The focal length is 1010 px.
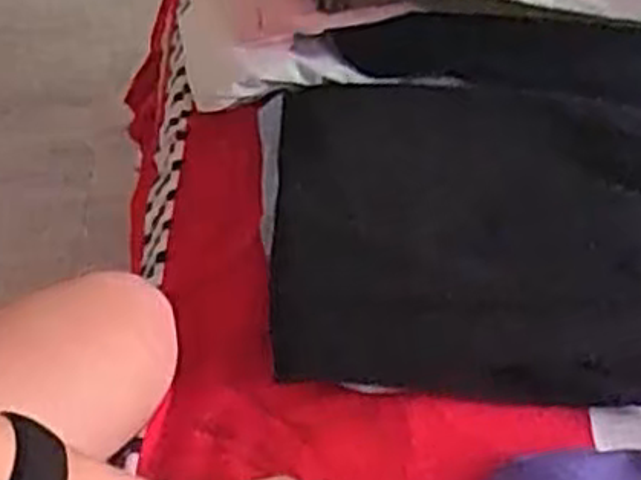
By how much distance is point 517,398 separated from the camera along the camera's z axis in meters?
0.653

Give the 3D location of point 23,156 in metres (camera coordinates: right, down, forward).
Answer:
(-0.427, -0.121, 1.416)

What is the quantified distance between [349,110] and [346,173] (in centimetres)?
6.0

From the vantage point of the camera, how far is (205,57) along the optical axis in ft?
2.759

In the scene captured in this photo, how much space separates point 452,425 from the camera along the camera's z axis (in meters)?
0.652

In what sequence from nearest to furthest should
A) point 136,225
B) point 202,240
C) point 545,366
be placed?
point 545,366
point 202,240
point 136,225

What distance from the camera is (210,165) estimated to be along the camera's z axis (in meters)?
0.796

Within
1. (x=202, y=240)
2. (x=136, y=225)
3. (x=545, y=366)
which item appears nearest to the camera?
(x=545, y=366)

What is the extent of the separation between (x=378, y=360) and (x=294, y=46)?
268 millimetres

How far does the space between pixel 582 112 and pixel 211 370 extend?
0.312m

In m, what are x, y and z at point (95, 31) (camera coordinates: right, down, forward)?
(-0.384, -0.358, 1.697)

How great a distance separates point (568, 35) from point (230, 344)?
347mm

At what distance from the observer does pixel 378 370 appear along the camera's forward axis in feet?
2.138

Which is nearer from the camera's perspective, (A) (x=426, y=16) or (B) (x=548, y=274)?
(B) (x=548, y=274)

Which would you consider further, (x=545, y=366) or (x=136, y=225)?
(x=136, y=225)

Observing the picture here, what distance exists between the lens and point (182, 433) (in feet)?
2.169

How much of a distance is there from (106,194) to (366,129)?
0.716 metres

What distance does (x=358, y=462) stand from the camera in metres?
0.652

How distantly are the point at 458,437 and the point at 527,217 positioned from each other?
14.8 centimetres

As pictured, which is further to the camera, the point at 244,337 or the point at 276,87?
the point at 276,87

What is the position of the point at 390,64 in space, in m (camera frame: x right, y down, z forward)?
(0.053, -0.137, 0.807)

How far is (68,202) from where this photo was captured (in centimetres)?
132.9

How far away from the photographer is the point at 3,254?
4.262ft
